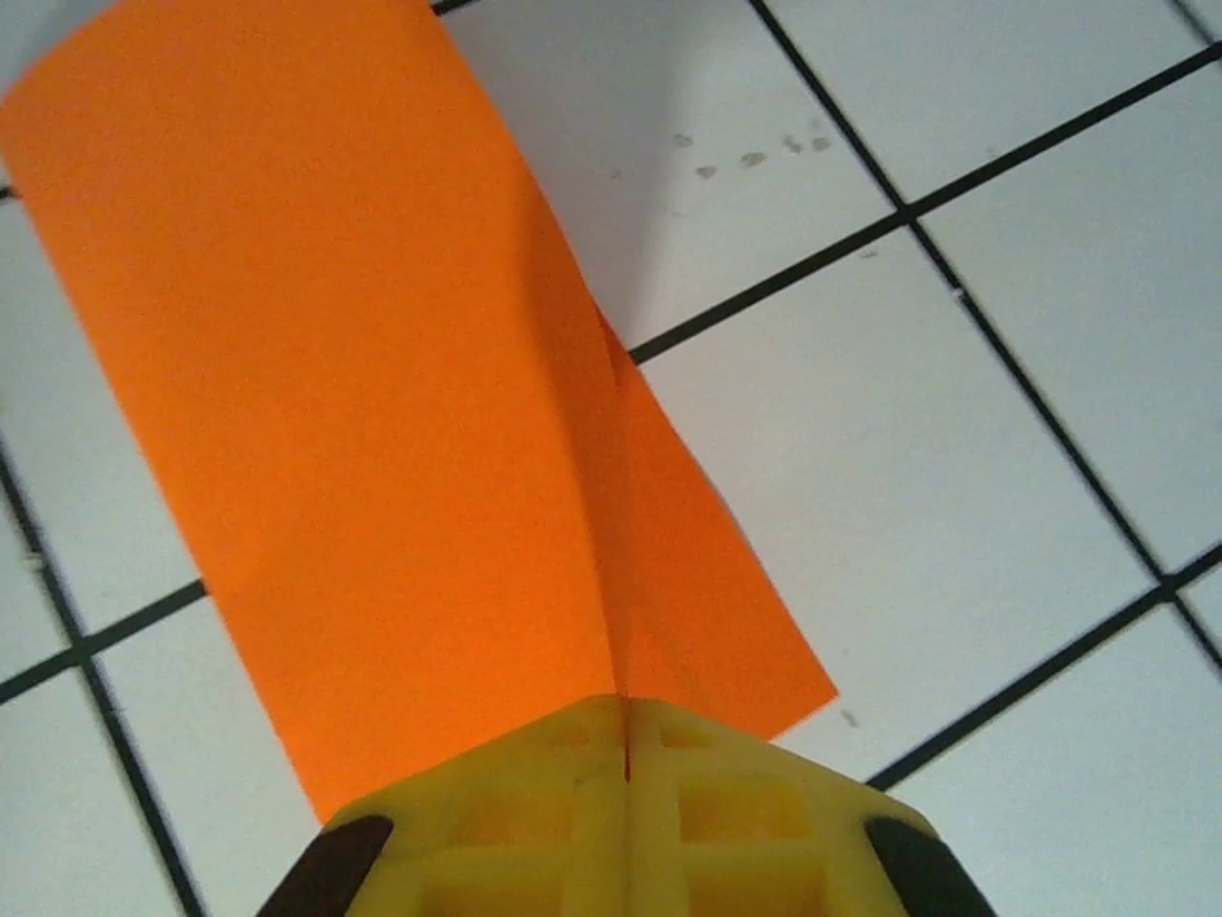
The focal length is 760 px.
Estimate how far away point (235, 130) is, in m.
0.169
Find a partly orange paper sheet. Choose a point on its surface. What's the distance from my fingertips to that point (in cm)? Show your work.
Where the fingertips would meet: pixel (618, 738), depth ≈ 9.4 cm
Partly orange paper sheet: pixel (451, 524), depth ≈ 15.3 cm
Forward = object depth - fingertip depth = 15.3 - 9.4 = 5.9 cm
Right of the fingertips ≈ -3.3 cm
Down from the fingertips ≈ -2.2 cm
Total distance = sqrt(forward^2 + right^2 + down^2) = sqrt(5.9^2 + (-3.3)^2 + (-2.2)^2) = 7.1 cm
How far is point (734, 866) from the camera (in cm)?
5.9
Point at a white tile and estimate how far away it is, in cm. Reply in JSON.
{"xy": [1079, 807], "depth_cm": 15.0}
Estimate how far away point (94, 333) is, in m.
0.158
